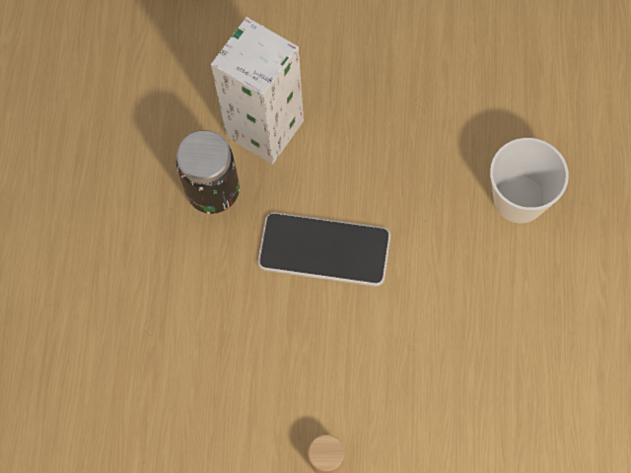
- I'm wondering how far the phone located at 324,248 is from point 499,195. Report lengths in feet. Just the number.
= 0.7
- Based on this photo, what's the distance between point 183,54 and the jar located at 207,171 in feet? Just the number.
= 0.8
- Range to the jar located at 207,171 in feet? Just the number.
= 4.5
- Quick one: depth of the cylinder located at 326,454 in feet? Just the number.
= 4.4
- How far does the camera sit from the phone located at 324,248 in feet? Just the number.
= 4.8
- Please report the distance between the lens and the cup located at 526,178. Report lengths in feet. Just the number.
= 4.9
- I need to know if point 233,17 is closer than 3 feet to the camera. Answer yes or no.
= No.
